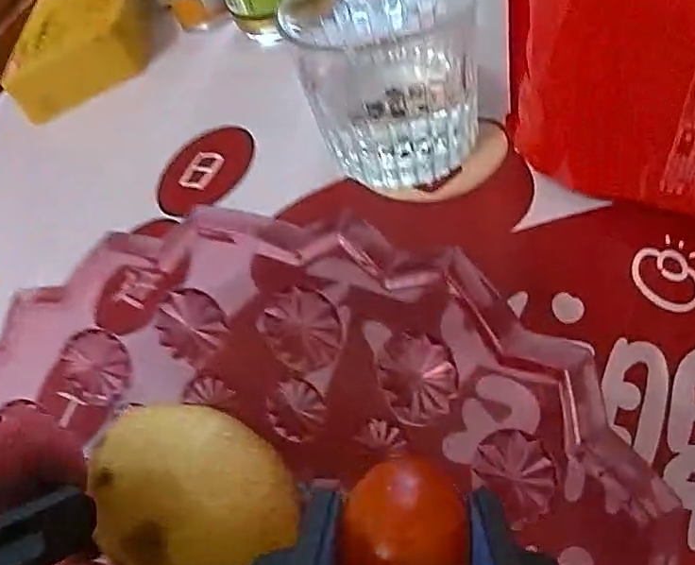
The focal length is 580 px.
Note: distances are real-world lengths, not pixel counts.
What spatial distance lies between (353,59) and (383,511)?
0.173m

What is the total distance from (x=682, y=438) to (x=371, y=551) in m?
0.144

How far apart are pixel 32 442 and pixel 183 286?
80mm

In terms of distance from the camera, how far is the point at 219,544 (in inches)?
5.79

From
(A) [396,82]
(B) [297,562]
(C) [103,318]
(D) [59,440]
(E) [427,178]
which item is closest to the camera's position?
(B) [297,562]

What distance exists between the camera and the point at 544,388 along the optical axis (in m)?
0.142

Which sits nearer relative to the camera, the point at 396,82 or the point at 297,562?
the point at 297,562

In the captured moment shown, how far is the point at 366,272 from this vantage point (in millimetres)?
175

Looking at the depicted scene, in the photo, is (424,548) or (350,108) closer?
(424,548)

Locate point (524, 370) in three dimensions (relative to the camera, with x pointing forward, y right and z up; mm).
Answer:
(146, 47, -23)

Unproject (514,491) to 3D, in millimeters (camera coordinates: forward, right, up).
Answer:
(152, 47, -59)

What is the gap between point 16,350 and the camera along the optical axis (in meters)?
0.196

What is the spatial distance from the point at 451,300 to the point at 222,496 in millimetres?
85

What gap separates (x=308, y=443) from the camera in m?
0.197

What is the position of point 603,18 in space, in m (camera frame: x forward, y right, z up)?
(0.160, 0.080, 0.089)

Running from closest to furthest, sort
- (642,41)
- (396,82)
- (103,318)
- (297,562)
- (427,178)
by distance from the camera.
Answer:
1. (297,562)
2. (642,41)
3. (103,318)
4. (396,82)
5. (427,178)

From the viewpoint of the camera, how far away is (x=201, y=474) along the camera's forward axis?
0.152m

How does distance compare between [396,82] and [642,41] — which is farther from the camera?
[396,82]

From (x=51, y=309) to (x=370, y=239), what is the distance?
4.86 inches

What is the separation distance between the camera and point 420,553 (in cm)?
10.0

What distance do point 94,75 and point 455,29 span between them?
0.924ft

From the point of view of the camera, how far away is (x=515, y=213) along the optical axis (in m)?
0.250

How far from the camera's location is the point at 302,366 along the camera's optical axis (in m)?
0.195
